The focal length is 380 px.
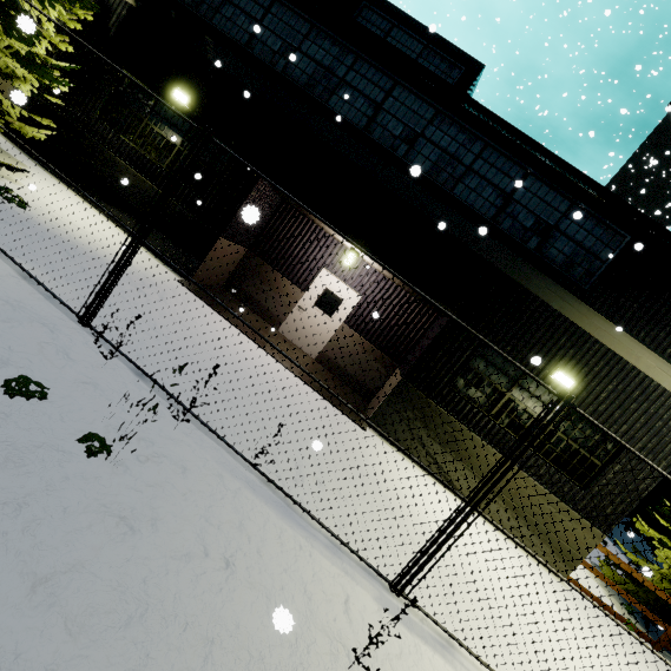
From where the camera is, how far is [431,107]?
9.14 meters

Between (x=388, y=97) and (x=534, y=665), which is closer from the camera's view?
(x=534, y=665)

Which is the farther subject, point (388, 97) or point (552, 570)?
point (388, 97)

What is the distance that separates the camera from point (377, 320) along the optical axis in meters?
11.5

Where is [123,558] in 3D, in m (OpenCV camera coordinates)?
(-1.59, 1.66, 2.83)

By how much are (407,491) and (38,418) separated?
6.49 meters

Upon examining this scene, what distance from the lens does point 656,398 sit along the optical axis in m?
8.79

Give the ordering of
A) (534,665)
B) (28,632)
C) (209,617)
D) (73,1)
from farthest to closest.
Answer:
(73,1) → (534,665) → (209,617) → (28,632)

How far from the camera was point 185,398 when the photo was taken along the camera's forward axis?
17.2 feet

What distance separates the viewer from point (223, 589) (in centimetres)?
317

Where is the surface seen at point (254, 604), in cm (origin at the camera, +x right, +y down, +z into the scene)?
(-69, 227, 324)

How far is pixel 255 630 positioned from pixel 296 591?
2.18 ft

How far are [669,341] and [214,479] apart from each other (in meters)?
10.0

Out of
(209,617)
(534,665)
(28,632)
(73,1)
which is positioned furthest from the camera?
(73,1)

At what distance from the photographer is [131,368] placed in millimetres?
4982

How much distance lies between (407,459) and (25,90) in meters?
12.3

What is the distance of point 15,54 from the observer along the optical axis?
740 cm

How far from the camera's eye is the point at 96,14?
9.98 meters

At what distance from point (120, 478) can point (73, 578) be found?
978mm

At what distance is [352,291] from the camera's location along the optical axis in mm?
11598

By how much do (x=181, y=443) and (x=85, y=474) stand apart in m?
1.20

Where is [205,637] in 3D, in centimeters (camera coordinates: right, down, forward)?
(-94, 217, 276)

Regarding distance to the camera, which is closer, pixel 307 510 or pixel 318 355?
pixel 307 510
